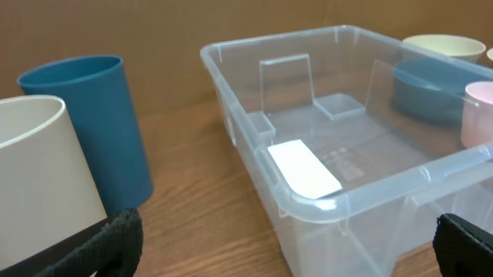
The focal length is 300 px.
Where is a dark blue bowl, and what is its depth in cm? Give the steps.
Pixel: (431, 81)
Edges: (426, 121), (446, 62)
Size in the image = √((446 - 426)² + (121 - 62)²) = 62 px
True size ≈ 8.4 cm
Depth = focal length × true size / size in the image = 300 × 8.4 / 62 = 40.6 cm
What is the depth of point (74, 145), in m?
0.234
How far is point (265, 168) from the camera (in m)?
0.197
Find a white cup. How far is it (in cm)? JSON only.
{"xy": [49, 205], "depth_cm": 20.6}
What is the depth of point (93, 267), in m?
0.072
